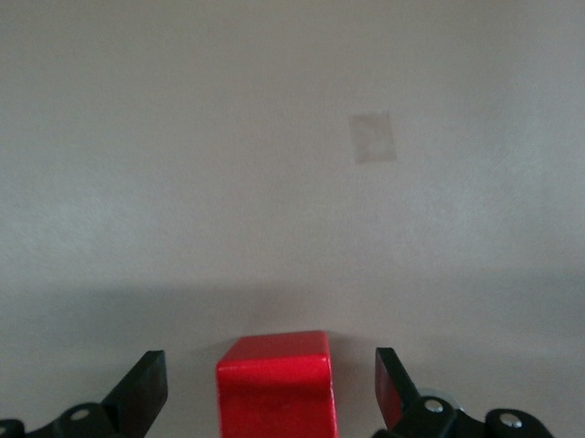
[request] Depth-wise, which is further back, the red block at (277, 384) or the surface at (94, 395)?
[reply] Farther: the surface at (94, 395)
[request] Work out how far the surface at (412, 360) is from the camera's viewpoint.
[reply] The surface at (412, 360) sits about 191 mm away.
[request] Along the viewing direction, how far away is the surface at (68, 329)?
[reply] 200 mm or so.
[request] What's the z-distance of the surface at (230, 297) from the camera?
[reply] Approximately 198 mm.
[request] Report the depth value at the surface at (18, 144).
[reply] Looks like 211 mm.
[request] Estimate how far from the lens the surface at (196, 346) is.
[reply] I'd say 196 mm.
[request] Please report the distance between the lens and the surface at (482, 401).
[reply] The depth is 188 mm.
